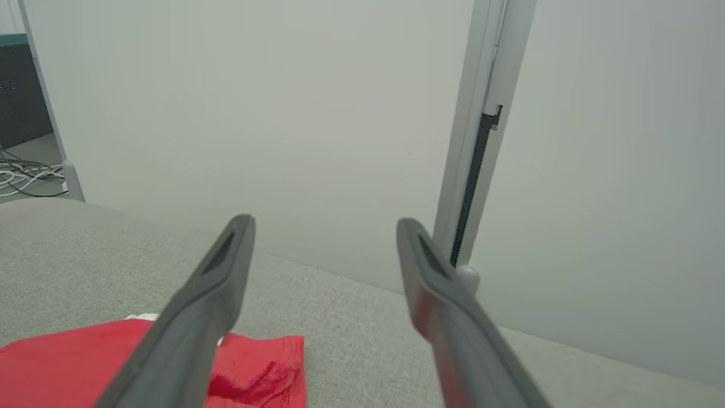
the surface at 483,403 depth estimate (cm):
6
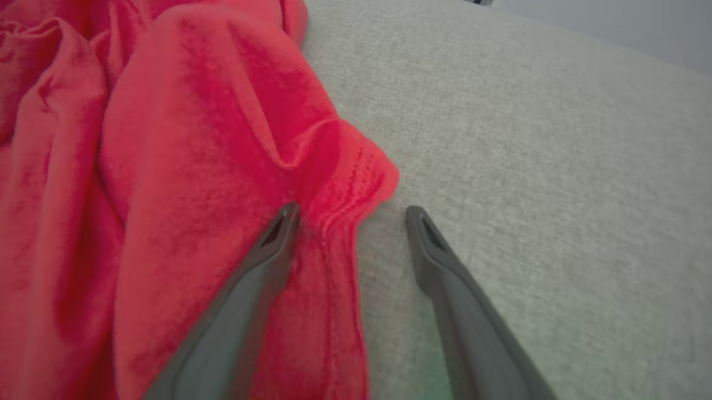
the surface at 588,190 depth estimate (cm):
11
